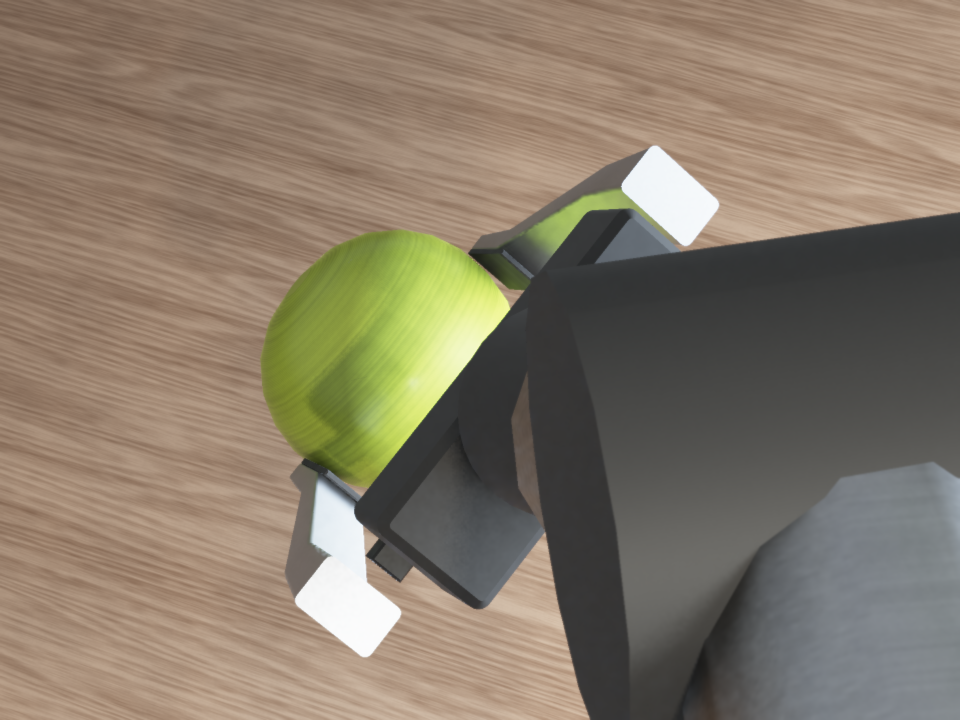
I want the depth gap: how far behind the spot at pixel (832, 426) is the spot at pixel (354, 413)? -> 9.7 in
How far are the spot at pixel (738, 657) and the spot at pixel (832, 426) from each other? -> 1.3 in
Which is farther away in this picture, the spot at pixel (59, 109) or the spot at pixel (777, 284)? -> the spot at pixel (59, 109)
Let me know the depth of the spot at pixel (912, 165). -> 37.2 in
